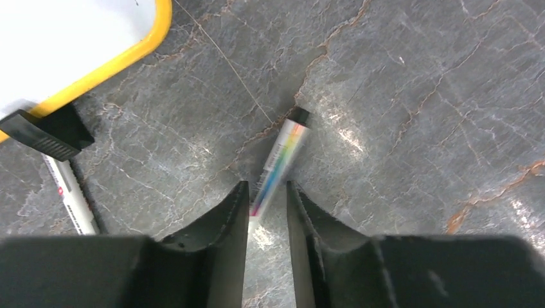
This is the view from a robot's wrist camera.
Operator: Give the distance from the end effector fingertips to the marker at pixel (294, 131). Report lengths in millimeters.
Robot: roughly 33 mm
